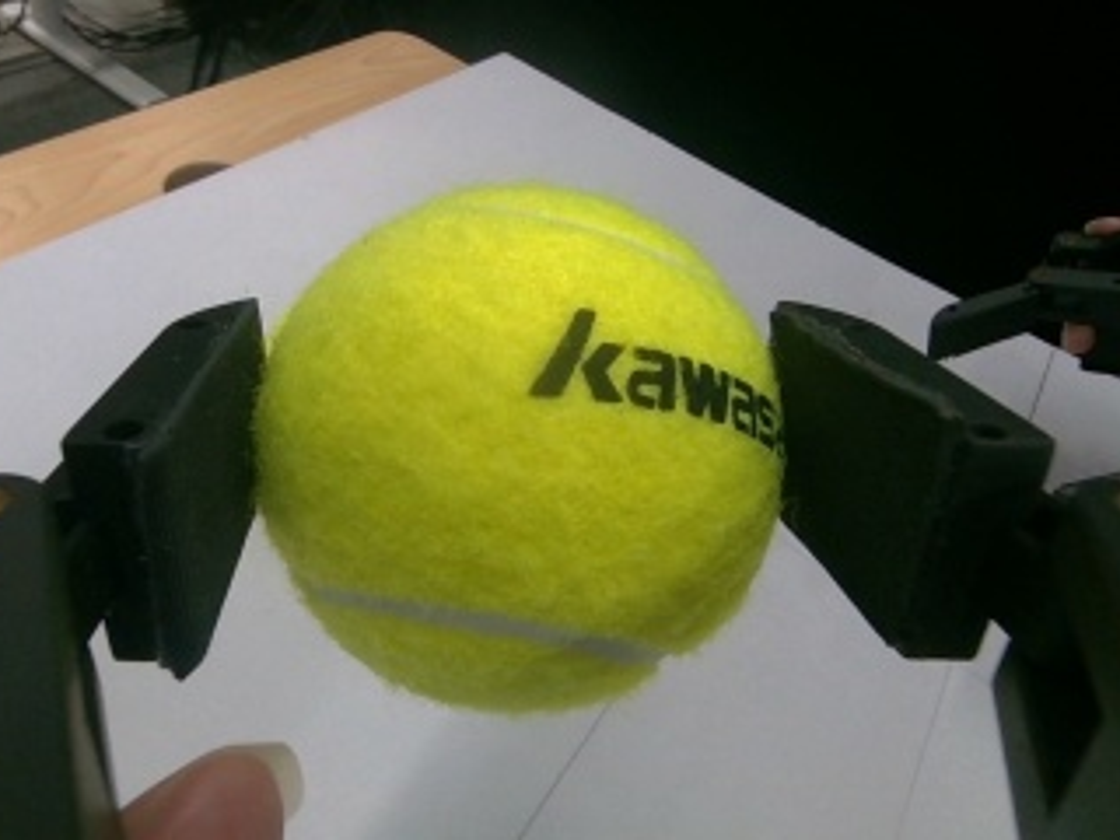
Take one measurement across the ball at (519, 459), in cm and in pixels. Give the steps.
Physical span ≈ 5.5 cm
Edge pixels: (505, 183), (533, 710)
Span in pixels = √((533 - 505)² + (710 - 183)²) = 528 px
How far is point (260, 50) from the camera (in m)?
1.876
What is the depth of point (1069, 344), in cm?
30.8
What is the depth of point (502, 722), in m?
0.234
